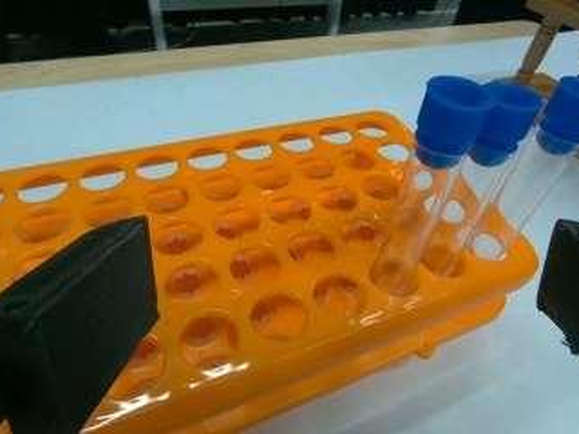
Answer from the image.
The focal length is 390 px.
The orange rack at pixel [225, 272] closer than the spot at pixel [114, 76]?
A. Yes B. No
A. Yes
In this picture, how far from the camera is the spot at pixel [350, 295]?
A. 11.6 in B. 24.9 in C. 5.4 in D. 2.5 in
C. 5.4 in
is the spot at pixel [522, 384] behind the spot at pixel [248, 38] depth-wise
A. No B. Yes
A. No
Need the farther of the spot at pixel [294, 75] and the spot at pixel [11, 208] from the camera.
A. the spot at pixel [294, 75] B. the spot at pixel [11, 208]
A. the spot at pixel [294, 75]
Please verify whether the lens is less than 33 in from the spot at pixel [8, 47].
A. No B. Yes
A. No
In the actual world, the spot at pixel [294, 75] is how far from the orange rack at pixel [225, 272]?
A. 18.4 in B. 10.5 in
B. 10.5 in
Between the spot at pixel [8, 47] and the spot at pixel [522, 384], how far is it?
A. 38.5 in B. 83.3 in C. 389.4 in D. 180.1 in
B. 83.3 in
